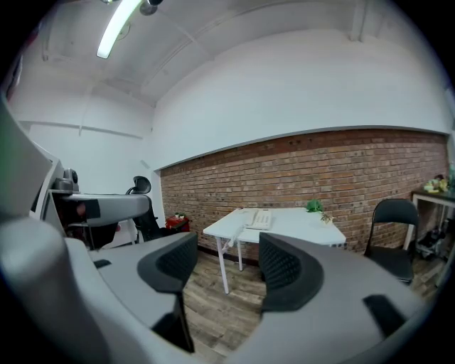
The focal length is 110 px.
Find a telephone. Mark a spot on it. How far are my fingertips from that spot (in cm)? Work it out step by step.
Where the fingertips would meet: at (220, 230), depth ~ 10.7 cm
Telephone: at (258, 219), depth ~ 65.9 cm
Forward = object depth - fingertip depth = 65.9 - 10.7 = 55.2 cm
Right of the fingertips ~ 21.1 cm
Down from the fingertips ~ 19.9 cm
Distance = sqrt(forward**2 + right**2 + down**2) = sqrt(55.2**2 + 21.1**2 + 19.9**2) = 62.4 cm
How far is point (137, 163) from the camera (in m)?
1.737
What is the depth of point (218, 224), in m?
0.750
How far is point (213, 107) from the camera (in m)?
1.154
